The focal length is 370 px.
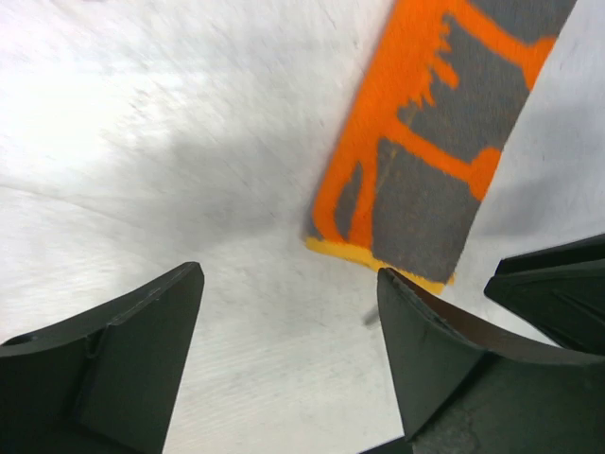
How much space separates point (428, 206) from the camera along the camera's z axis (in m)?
0.263

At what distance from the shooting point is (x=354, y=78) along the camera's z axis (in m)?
0.234

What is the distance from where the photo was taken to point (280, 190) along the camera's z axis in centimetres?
23.7

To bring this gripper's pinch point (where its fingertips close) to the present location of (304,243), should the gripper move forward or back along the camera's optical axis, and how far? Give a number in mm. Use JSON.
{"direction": "forward", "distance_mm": 101}

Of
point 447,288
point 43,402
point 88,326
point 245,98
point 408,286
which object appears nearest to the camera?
point 43,402

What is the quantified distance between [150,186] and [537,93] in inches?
11.29

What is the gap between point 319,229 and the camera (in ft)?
0.760

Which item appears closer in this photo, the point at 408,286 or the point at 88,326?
the point at 88,326

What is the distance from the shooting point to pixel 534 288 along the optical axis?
0.664ft

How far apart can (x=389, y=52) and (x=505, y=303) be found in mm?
165

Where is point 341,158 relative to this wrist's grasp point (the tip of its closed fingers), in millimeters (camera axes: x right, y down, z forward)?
(31, -63, 84)

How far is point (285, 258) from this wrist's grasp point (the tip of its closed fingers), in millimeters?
99

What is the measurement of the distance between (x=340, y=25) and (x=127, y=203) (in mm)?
165

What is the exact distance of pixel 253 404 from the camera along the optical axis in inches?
10.55

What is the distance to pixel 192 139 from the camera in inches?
8.39

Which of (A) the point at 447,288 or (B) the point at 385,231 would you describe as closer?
(B) the point at 385,231

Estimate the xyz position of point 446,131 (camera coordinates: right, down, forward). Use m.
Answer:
(0.100, -0.068, 0.252)

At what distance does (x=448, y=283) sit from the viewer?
0.296 m

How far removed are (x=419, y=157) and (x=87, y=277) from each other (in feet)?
0.720

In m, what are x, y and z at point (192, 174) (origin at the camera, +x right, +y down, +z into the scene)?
(-0.063, -0.033, 0.218)

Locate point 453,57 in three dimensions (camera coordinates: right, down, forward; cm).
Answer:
(9.9, -11.3, 23.8)

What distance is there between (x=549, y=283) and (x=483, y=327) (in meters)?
0.144

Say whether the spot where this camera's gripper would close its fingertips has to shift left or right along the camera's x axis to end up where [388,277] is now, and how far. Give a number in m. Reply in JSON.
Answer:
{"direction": "right", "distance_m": 0.036}

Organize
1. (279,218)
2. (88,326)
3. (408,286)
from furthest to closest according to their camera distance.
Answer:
(279,218)
(408,286)
(88,326)

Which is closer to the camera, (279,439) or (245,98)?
(245,98)

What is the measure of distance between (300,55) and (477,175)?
0.150 m

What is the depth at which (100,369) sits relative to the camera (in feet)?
0.254
